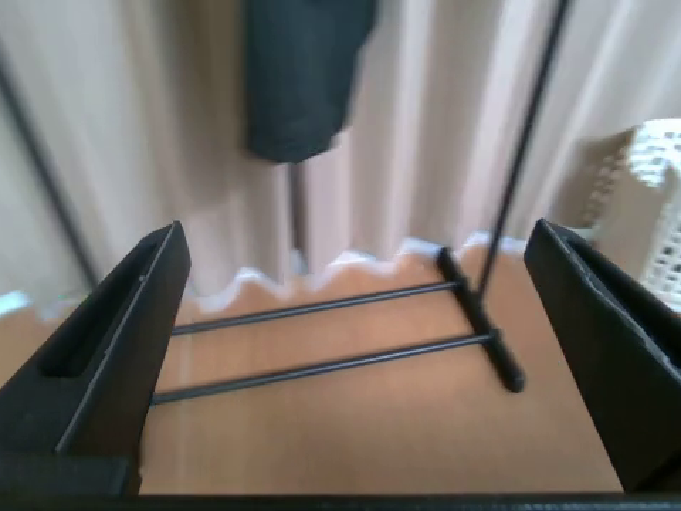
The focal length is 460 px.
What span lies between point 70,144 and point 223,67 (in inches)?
12.43

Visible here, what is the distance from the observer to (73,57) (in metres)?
0.750

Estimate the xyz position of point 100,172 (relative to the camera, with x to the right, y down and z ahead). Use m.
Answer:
(-0.471, -0.163, 0.892)

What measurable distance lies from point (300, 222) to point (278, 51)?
672 millimetres

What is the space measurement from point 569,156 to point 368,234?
530 millimetres

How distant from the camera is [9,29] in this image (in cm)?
70.0

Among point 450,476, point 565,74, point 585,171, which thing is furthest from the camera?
point 585,171

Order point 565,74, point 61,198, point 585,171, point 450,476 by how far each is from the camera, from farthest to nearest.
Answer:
point 585,171, point 565,74, point 450,476, point 61,198

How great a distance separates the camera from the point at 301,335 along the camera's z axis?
104.8cm

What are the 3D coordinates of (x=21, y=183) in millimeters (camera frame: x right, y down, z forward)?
(-627, -141, 887)

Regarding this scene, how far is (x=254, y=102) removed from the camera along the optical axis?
0.410 meters

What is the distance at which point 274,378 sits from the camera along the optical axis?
953 millimetres

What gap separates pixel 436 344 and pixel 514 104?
565 mm

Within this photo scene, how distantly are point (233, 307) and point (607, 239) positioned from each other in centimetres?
93.5

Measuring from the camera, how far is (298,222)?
1051 millimetres

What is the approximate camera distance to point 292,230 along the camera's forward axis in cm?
106.9

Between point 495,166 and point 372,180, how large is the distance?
33.5 centimetres

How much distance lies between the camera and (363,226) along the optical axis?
1146mm

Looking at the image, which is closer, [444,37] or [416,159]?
[444,37]

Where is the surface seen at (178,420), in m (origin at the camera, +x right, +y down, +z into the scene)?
(-0.315, 0.322, 0.886)

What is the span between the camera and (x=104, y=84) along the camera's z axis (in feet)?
2.612

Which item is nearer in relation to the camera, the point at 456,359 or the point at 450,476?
the point at 450,476
